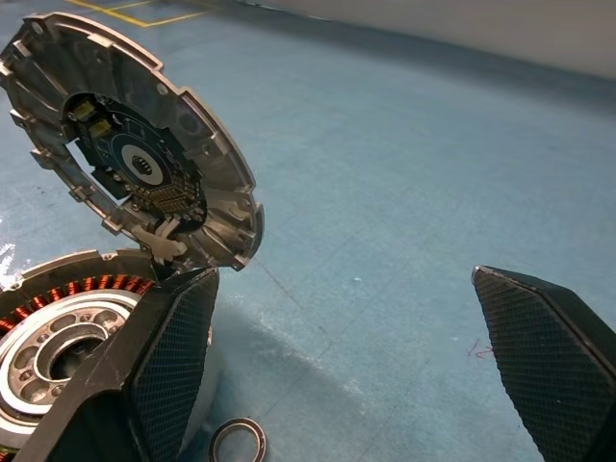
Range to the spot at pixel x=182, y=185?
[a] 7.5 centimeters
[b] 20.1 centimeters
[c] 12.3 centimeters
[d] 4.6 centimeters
c

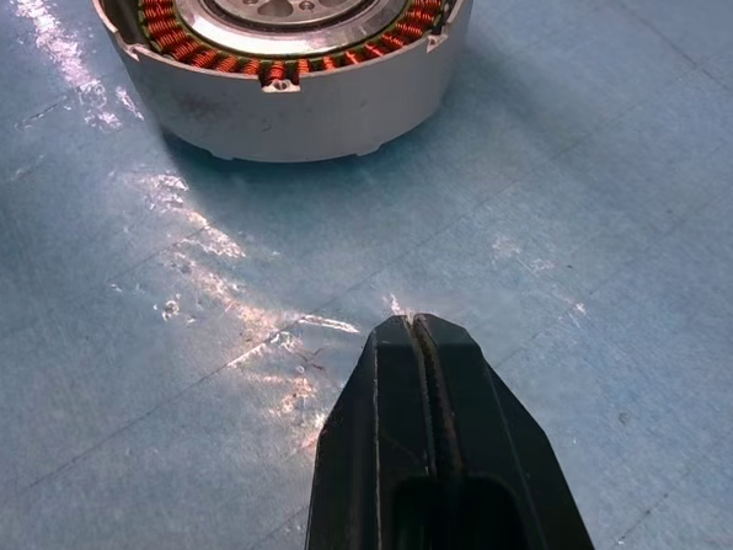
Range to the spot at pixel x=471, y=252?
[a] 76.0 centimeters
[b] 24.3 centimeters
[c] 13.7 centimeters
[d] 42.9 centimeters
c

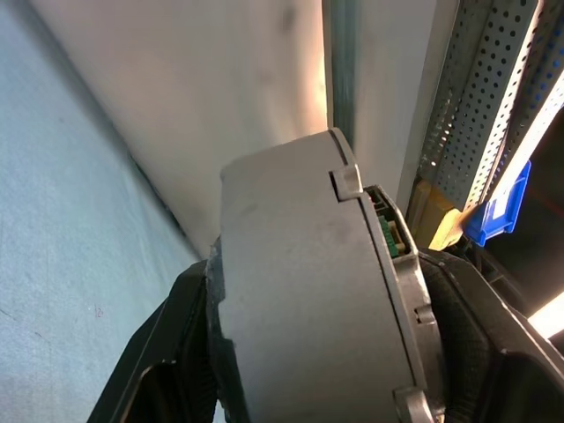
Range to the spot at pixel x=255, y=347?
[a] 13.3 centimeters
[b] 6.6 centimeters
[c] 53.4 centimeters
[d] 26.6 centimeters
b

